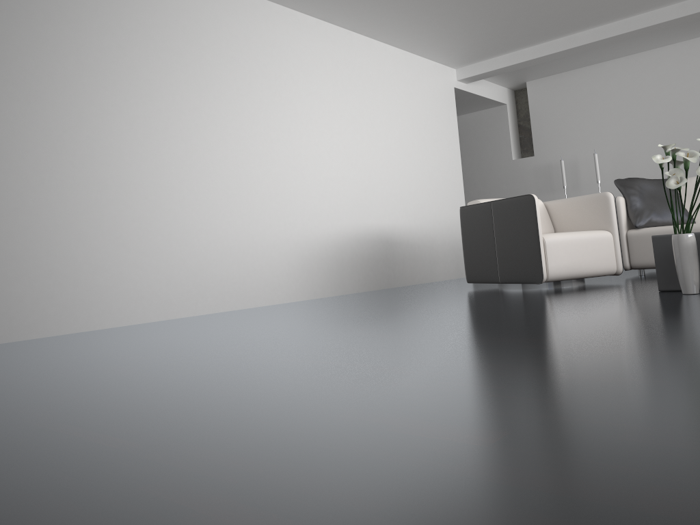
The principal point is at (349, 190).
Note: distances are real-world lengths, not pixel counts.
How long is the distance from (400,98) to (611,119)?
2.89 meters

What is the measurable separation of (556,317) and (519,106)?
6.36 meters

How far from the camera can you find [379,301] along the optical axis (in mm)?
4229

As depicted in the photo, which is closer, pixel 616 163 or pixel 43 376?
pixel 43 376

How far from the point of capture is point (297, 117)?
5123 mm

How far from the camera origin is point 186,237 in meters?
4.14

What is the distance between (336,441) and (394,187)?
5.06 metres

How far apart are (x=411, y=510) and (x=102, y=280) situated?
10.9ft

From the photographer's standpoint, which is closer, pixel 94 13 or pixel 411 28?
pixel 94 13

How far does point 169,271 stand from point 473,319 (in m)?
2.19

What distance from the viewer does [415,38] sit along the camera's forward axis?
243 inches

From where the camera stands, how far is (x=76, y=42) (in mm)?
3717

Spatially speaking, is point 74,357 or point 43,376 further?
point 74,357

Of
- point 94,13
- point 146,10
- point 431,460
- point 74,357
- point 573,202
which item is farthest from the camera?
point 573,202

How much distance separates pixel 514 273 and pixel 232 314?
1.98 metres

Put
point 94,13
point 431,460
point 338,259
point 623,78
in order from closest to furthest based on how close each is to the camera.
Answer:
1. point 431,460
2. point 94,13
3. point 338,259
4. point 623,78

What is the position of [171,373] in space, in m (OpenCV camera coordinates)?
(-0.55, 0.57, 1.86)

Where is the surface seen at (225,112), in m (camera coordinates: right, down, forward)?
(-0.94, -0.59, 4.53)

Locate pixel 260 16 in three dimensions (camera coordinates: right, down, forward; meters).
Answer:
(-0.74, -1.43, 4.94)

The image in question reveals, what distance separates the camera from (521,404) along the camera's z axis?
1193 mm

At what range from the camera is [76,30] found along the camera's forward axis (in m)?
3.73

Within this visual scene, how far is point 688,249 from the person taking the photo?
122 inches

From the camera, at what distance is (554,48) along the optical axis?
6526 mm
